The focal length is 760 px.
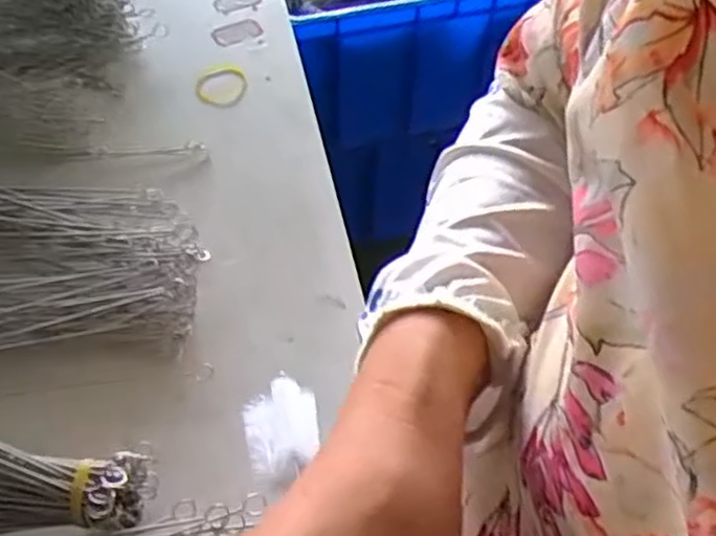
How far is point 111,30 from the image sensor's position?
52.7cm

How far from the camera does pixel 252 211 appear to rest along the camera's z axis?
1.515 feet

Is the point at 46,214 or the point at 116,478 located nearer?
the point at 116,478

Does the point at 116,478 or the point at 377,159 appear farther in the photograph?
the point at 377,159

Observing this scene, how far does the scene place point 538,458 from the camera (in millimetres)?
225

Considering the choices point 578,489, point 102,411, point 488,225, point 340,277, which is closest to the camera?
point 578,489

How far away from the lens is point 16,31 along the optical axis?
0.514m

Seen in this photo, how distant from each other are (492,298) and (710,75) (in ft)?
0.341

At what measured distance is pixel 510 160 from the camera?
31.8cm

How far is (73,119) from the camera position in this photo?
0.485 m

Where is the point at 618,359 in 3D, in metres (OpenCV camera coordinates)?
(0.070, 0.025, 0.205)

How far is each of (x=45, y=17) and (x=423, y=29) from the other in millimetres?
604

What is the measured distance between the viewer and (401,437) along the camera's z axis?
8.46 inches

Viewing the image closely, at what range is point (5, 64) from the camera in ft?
1.713

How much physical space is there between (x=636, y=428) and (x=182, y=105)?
40.7cm

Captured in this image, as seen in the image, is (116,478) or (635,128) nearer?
(635,128)

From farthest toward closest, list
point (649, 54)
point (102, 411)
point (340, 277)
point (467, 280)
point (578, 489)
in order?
point (340, 277), point (102, 411), point (467, 280), point (578, 489), point (649, 54)

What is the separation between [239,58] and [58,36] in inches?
4.88

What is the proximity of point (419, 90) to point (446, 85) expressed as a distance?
41mm

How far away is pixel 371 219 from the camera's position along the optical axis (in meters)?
1.212

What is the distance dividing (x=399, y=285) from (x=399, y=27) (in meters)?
0.808

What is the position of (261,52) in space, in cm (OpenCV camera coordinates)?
(-7.0, -15.6, 54.9)

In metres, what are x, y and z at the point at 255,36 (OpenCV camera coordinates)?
(-0.076, -0.173, 0.565)
